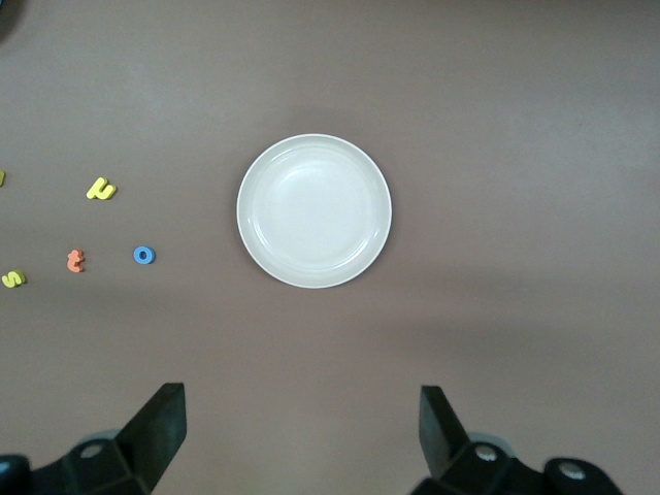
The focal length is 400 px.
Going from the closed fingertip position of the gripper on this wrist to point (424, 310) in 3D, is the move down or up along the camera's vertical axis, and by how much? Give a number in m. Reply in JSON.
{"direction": "down", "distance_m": 0.027}

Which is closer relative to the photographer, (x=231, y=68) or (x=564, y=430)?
(x=231, y=68)

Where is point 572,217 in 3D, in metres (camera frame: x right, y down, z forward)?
(0.326, -0.044, 0.537)

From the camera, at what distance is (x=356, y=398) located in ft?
1.923

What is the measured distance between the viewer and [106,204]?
0.534 meters

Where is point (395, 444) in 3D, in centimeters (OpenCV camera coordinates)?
(9.5, 29.6, 60.0)

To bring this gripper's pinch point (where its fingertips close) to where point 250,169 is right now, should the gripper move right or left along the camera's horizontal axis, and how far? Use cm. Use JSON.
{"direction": "left", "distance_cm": 9.3}

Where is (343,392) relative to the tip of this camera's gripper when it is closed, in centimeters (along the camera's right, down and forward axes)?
(2.7, 15.0, 42.1)

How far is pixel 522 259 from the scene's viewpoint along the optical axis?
547 millimetres

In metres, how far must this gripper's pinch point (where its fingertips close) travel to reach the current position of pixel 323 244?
0.381

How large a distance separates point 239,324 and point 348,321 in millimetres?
154

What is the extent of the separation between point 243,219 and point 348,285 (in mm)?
167

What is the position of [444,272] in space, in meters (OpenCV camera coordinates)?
(0.155, 0.033, 0.551)

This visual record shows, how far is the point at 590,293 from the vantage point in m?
0.556

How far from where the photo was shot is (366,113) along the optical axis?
512 mm

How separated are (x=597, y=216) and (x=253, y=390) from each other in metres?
0.541

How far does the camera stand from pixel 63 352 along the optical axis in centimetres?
57.4

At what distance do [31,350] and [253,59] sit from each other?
1.698 feet

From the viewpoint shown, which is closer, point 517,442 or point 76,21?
point 76,21

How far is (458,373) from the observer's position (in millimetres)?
578

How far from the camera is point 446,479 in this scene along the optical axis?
0.306 ft

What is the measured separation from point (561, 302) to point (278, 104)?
1.552 feet

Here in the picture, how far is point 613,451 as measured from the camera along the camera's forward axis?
1.963ft

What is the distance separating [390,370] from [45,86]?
1.958 feet

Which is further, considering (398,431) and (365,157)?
(398,431)
